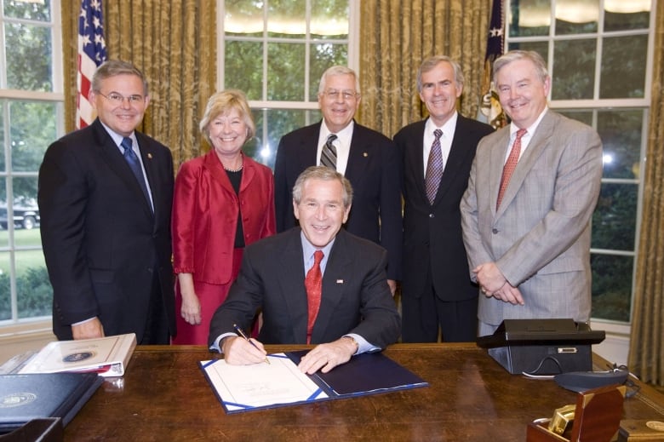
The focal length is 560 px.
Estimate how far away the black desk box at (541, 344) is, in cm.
167.2
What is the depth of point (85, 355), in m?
1.66
